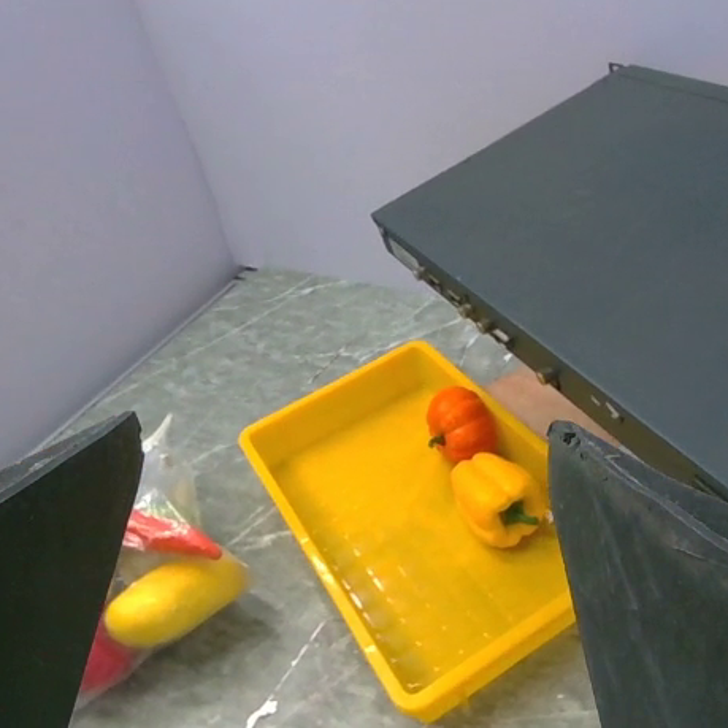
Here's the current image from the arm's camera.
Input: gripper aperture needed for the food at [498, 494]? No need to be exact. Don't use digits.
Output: Nine centimetres
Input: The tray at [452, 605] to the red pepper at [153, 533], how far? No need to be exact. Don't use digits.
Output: Twenty-seven centimetres
